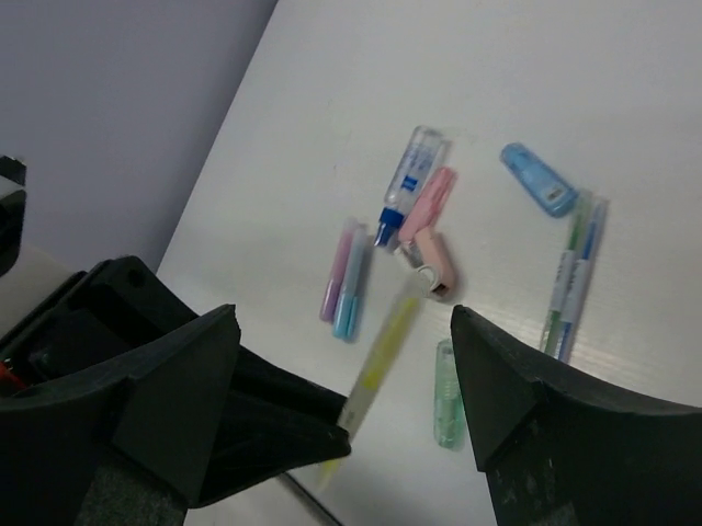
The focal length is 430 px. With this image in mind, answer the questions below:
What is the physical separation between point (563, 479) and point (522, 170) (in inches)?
13.26

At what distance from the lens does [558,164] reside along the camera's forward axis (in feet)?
1.178

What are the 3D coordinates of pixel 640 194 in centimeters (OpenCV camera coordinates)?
(20.4, -4.8, 31.1)

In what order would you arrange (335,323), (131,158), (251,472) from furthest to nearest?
(131,158)
(335,323)
(251,472)

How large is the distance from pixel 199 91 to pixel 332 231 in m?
0.504

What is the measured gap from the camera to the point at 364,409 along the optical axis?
0.603 feet

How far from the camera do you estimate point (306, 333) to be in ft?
1.588

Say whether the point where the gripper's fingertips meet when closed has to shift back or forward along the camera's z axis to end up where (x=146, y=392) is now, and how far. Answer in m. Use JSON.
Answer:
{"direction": "back", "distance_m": 0.064}

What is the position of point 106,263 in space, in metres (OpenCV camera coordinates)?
(-0.109, 0.002, 0.183)

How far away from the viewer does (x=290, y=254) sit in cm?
54.9

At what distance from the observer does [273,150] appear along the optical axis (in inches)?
25.91

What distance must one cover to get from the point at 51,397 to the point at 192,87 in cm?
85.9

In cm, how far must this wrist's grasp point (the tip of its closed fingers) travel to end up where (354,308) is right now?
29.1

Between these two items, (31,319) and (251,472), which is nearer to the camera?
(31,319)

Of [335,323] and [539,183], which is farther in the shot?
[335,323]

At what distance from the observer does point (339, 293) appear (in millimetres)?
454

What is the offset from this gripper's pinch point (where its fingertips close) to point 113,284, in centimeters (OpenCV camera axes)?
(-9.3, -0.9, 2.1)

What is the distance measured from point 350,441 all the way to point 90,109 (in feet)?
2.478

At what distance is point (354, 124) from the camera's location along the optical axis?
552 mm

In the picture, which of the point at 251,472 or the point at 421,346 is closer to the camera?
the point at 251,472

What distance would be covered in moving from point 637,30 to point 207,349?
41.9cm

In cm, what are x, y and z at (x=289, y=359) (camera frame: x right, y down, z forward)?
(-8.2, 11.4, 48.9)

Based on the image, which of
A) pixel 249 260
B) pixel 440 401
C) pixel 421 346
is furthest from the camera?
pixel 249 260

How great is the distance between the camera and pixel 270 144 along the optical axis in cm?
67.2

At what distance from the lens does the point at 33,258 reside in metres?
0.179

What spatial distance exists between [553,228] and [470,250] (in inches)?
2.86

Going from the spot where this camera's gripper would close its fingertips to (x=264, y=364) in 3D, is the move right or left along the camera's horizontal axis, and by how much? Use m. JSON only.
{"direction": "left", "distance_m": 0.036}
